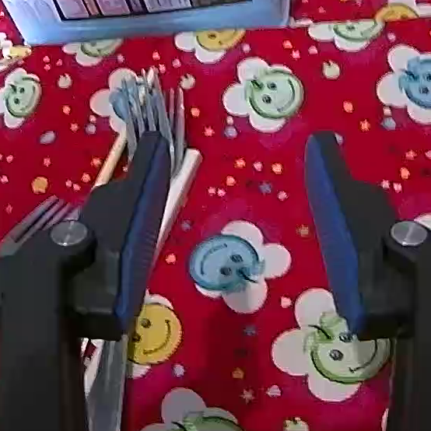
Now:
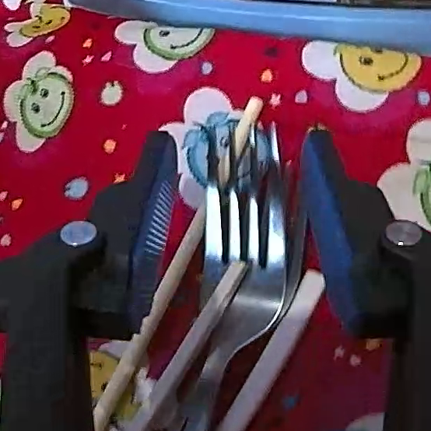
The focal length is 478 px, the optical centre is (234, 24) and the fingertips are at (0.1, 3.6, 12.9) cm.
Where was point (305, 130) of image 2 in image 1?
[180, 78]
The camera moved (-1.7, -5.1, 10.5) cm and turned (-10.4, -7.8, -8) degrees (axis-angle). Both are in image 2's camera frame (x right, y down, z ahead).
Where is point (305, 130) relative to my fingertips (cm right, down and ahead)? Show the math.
In image 1: (180, 78)
Lens distortion: small
With the camera's turn undone = (180, 78) rotated by (10.4, 7.8, 8) degrees = (244, -12)
Disparity in y = -12 − 130 = -142 px
Pixels from centre = -12 − 24 = -36 px
Depth = (focal length × move down − pixels from centre × move ahead) ÷ disparity = (478 × (-5.1) − (-36) × 10.5) ÷ (-142) = (-2437.8 − (-378)) ÷ (-142) = -2059.8 ÷ (-142) = 14.5 cm
Right of the camera = (x − centre x) × depth ÷ focal length = (305 − 234) × 14.5 ÷ 478 = 2.2 cm
Down from the camera = (y − centre y) × depth ÷ focal length = (130 − 24) × 14.5 ÷ 478 = 3.2 cm
From the fingertips = (right, down, depth) − fingertips = (2.2, 3.2, 14.5) − (0.1, 3.6, 12.9) = (2.1, -0.4, 1.6) cm
Between the fingers? no
